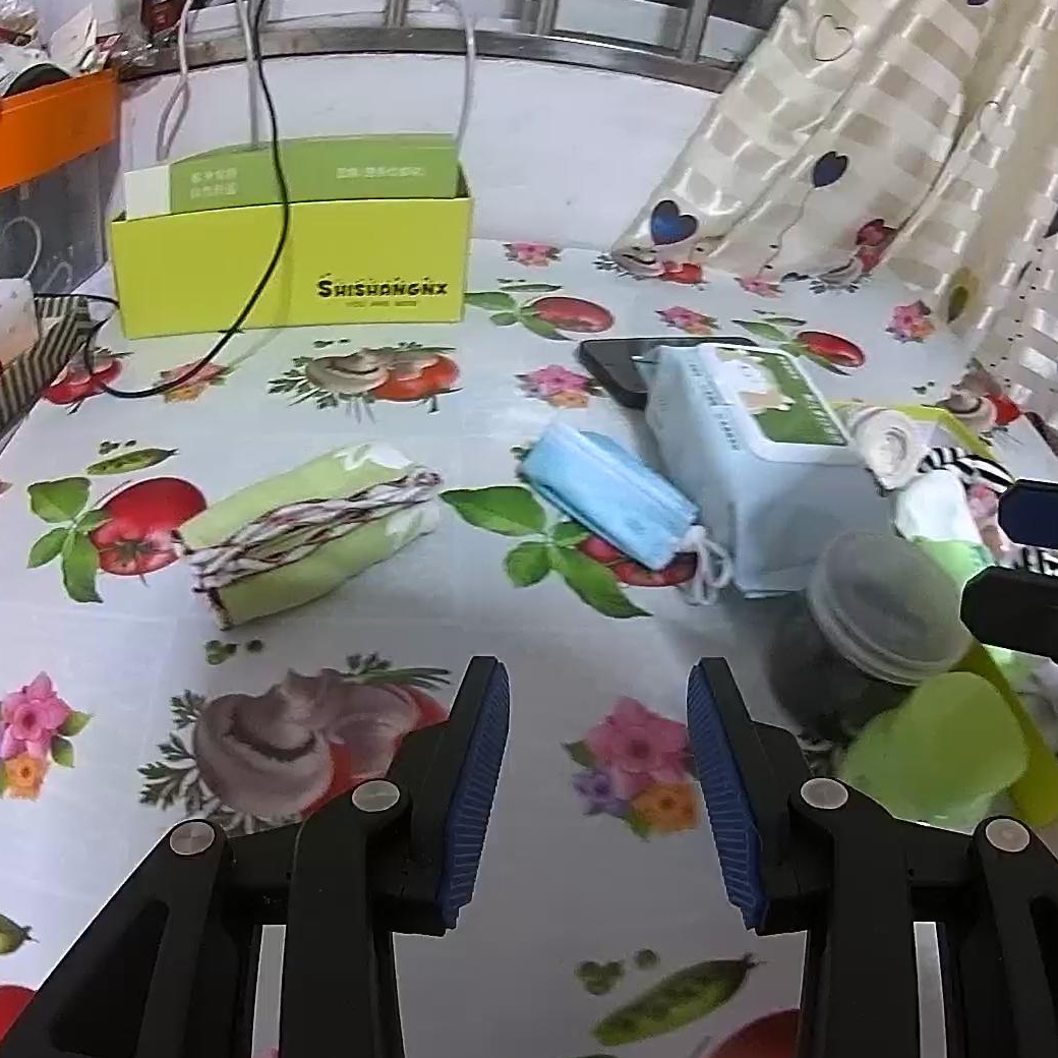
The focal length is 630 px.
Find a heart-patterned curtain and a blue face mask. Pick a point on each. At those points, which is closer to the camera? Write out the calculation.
Heart-patterned curtain: pixel (1053, 140), depth ~ 45.2 cm
Blue face mask: pixel (611, 494), depth ~ 28.9 cm
Comparison: 28.9 < 45.2
Closer: blue face mask
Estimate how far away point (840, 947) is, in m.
0.050
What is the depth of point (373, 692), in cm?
21.5
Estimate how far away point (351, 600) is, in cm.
24.4
